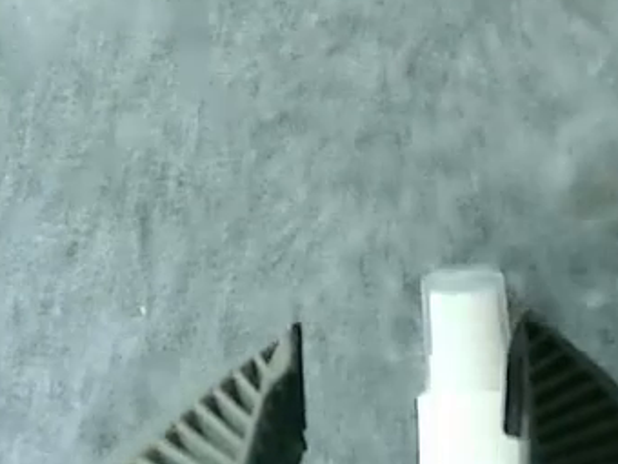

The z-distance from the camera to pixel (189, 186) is 18.9 cm.
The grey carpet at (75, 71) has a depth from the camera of 20.1 cm.
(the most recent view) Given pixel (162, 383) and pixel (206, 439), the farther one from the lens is pixel (162, 383).
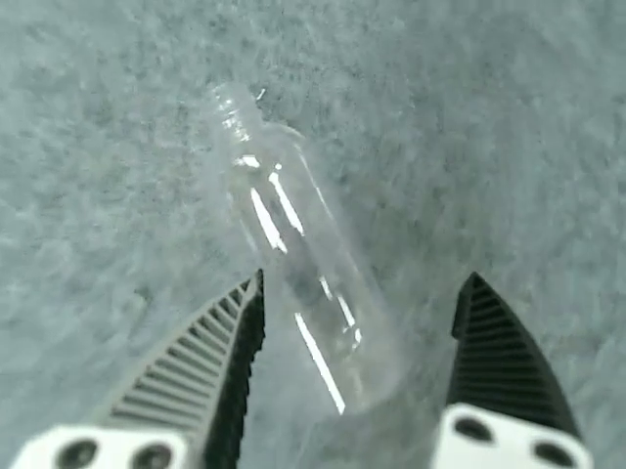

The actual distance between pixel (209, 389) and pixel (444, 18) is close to 16.4 cm.
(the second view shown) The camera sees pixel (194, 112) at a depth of 16.4 cm.
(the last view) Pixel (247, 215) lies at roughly 16.5 cm from the camera.
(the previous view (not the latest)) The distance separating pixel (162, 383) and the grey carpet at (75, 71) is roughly 7.6 cm.
